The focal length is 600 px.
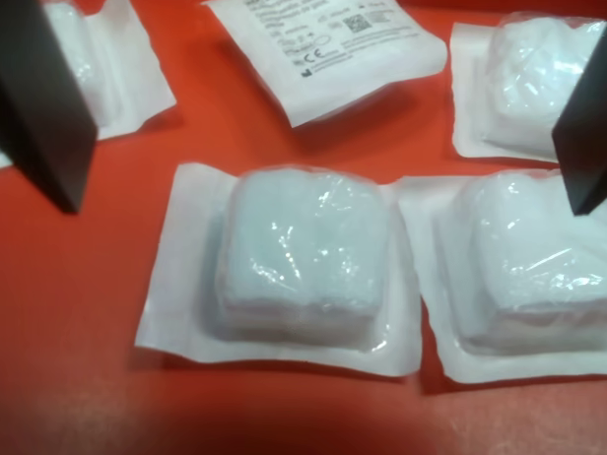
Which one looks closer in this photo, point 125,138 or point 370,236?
point 370,236

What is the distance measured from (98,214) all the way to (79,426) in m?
0.073

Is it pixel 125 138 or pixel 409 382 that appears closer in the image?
pixel 409 382

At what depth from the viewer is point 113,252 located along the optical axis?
206mm

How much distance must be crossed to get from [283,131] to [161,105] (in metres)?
0.048

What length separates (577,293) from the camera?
0.556ft

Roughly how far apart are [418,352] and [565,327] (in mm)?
43

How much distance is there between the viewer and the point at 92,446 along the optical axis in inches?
6.81

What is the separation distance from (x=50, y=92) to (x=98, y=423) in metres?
0.119

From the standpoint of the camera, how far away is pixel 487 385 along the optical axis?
185 mm

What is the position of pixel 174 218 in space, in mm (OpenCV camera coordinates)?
(-44, -3, 205)

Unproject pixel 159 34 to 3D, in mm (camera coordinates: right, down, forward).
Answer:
(-63, -84, 263)

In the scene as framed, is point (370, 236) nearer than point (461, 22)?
Yes

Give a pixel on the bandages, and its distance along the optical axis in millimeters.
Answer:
(303, 253), 175 millimeters

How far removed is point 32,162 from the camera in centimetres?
8.9

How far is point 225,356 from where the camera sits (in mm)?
184

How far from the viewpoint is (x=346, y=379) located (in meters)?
0.185

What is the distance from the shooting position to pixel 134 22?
0.249 meters
